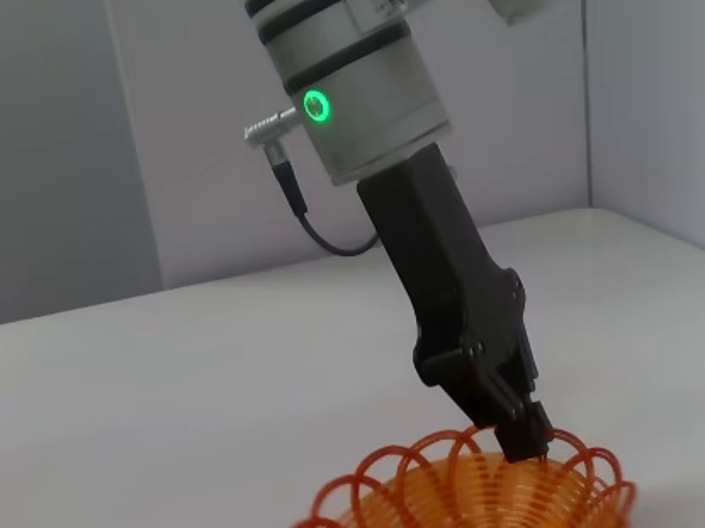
Tell me the distance from the viewpoint to the spot at pixel <63, 129>. Use millimetres.
1181
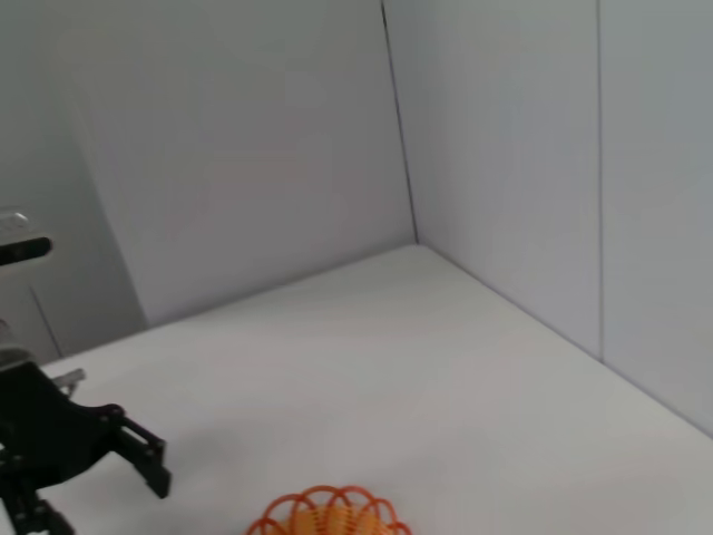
Tell me the distance from the viewpoint to the spot at pixel <480, 302>. Use millimetres.
796
